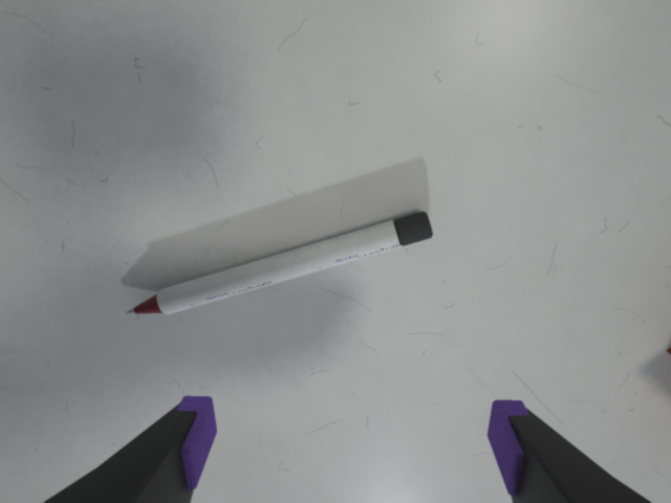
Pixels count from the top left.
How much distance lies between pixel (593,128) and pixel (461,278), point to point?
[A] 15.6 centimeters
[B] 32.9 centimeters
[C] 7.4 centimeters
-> C
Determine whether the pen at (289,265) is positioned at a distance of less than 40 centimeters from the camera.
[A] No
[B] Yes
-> B
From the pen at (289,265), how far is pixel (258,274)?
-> 1.3 centimeters
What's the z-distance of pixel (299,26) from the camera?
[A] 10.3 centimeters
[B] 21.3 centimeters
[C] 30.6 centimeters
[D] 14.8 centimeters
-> D
